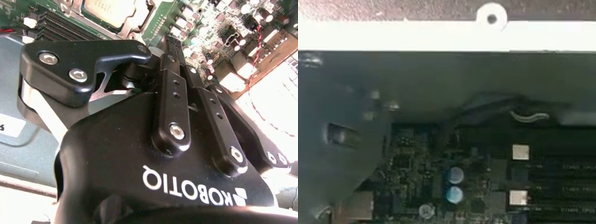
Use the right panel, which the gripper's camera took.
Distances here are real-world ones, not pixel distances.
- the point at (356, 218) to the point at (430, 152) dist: 4.6 cm
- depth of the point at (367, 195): 20.5 cm
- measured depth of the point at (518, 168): 20.0 cm
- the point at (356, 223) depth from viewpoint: 22.1 cm
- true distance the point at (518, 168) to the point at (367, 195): 6.6 cm
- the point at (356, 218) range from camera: 20.6 cm
